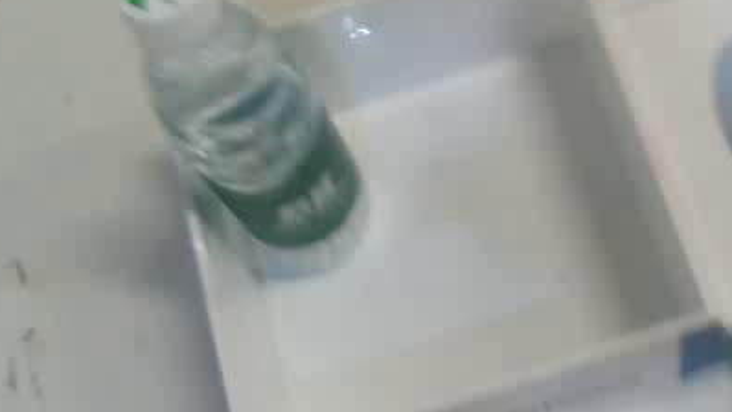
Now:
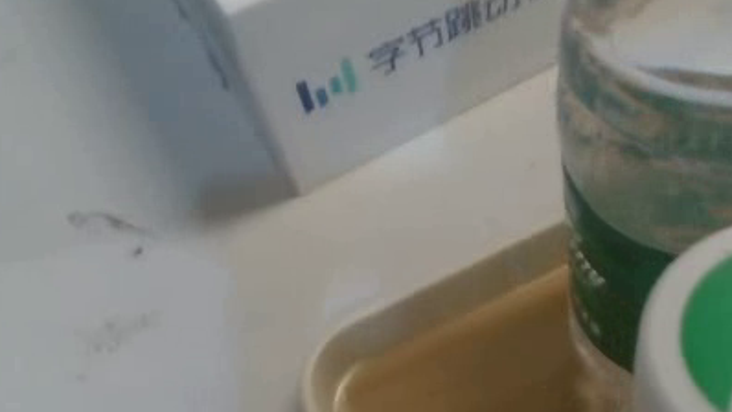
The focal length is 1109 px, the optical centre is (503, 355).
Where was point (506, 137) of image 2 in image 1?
out of view
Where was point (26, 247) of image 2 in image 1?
out of view
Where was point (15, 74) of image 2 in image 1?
[145, 363]
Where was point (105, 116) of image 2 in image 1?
out of view
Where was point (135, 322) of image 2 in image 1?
out of view
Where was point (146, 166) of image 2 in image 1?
out of view
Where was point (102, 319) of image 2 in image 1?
out of view
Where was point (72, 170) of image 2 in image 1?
out of view
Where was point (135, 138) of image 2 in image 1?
out of view
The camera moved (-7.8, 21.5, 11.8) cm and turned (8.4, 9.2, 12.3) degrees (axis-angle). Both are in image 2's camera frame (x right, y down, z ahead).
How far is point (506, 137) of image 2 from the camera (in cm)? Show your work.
Same point in image 1: out of view, so can't triangulate
Estimated depth ≈ 35.1 cm
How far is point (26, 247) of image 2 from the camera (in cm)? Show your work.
Same point in image 1: out of view, so can't triangulate
Estimated depth ≈ 33.8 cm
